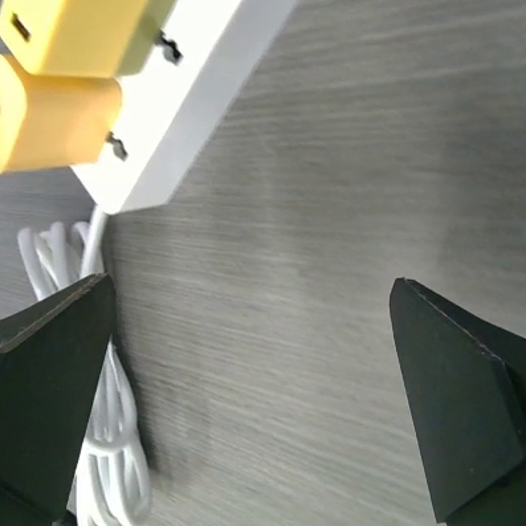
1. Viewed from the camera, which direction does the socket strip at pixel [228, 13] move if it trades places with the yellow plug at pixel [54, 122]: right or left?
Left.
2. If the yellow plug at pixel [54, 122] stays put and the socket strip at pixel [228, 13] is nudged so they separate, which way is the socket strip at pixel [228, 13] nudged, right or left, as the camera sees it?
Right.
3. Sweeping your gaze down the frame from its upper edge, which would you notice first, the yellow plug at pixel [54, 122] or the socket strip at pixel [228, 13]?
The socket strip.
